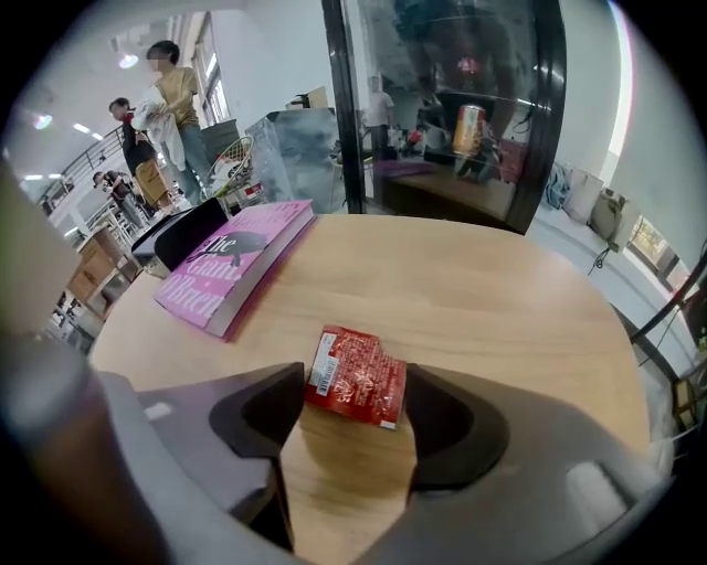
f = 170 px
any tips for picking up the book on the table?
grip it across the spine, keep it closed

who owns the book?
Can't tell who owns it from the photo.

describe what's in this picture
A gripper holds a small red packet over a round wooden table with a pink-purple book on it, with people and a dark glass-fronted frame in the background.

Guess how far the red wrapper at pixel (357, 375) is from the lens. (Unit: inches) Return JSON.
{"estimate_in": 4.0}

